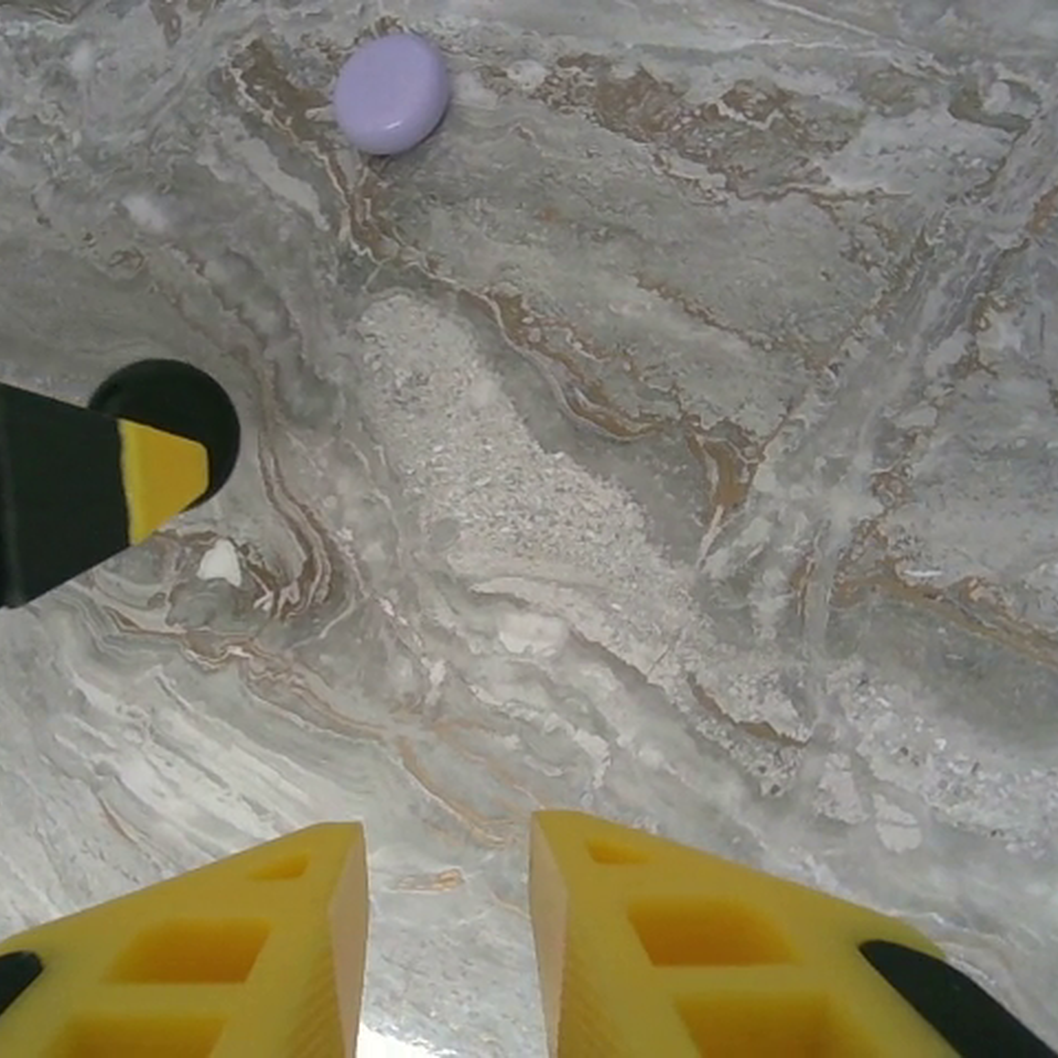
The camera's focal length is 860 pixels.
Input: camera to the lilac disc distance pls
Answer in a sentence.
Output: I'd say 34.6 centimeters.
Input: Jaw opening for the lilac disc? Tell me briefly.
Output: Looks like 4.8 centimeters.
